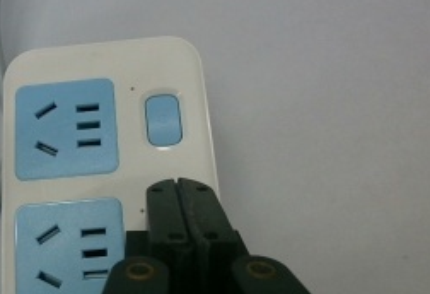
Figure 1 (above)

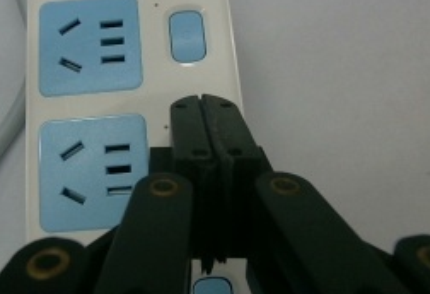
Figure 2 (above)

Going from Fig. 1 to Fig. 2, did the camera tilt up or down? down
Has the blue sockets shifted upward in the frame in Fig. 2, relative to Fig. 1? yes
